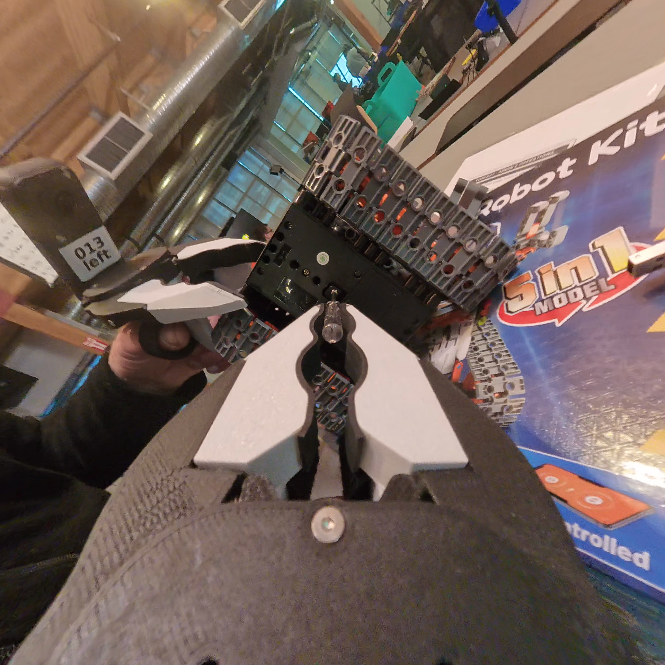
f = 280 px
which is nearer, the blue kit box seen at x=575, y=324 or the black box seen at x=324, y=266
The blue kit box.
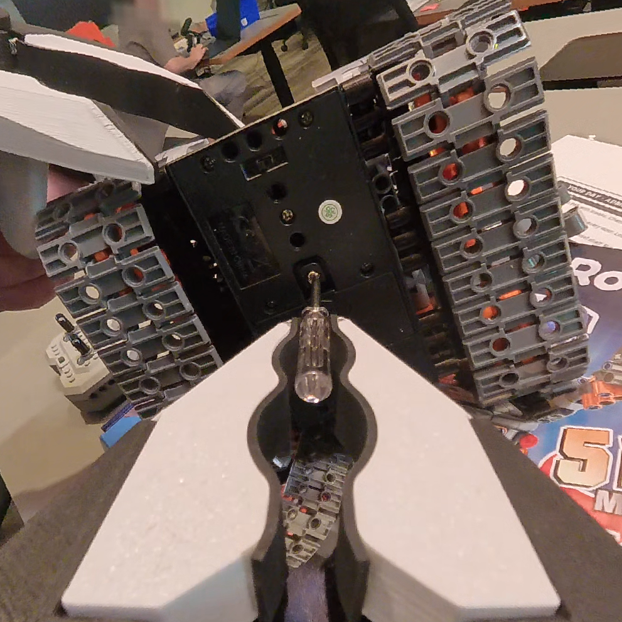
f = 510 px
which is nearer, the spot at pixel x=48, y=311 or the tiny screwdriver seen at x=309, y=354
The tiny screwdriver seen at x=309, y=354.
